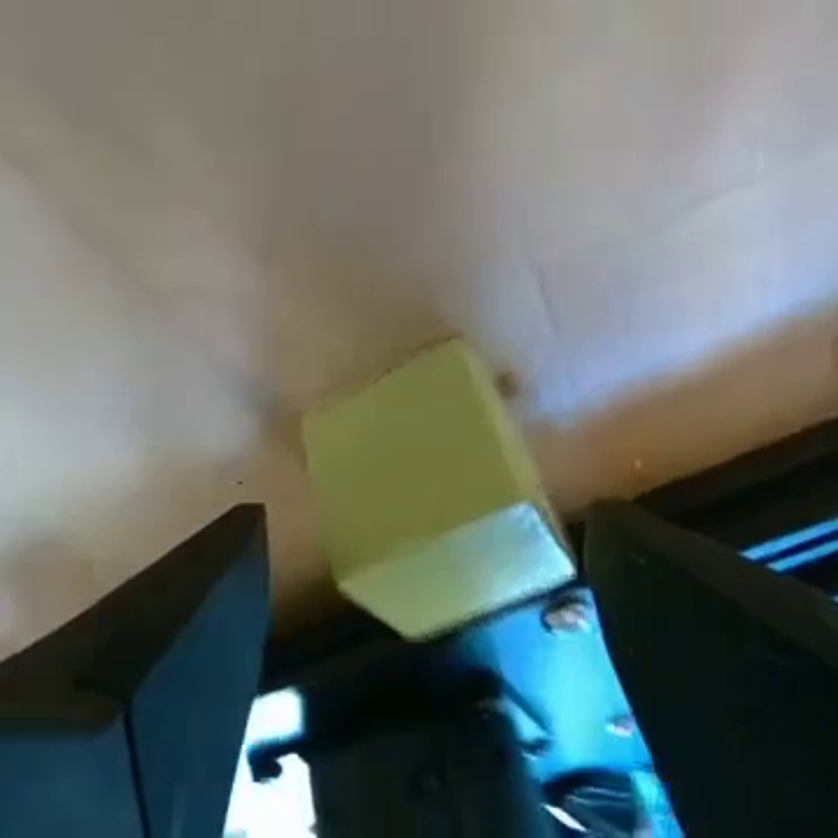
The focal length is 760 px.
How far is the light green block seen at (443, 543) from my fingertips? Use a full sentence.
Distance from the claw tips to the light green block seen at (443, 543) is estimated at 0.9 cm.
